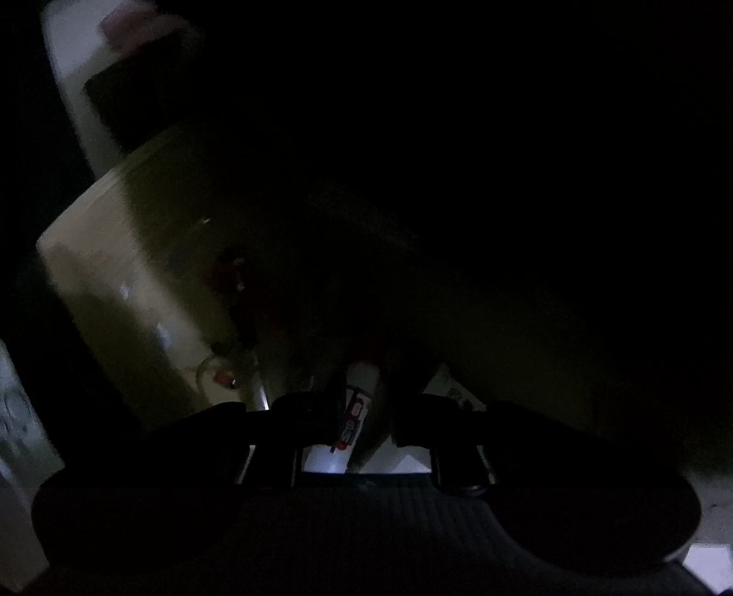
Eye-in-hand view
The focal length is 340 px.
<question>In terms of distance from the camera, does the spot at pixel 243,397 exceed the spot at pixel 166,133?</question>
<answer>yes</answer>
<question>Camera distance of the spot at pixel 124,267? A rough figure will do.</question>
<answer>18 cm</answer>
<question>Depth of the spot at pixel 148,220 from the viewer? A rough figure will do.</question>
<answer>18 cm</answer>
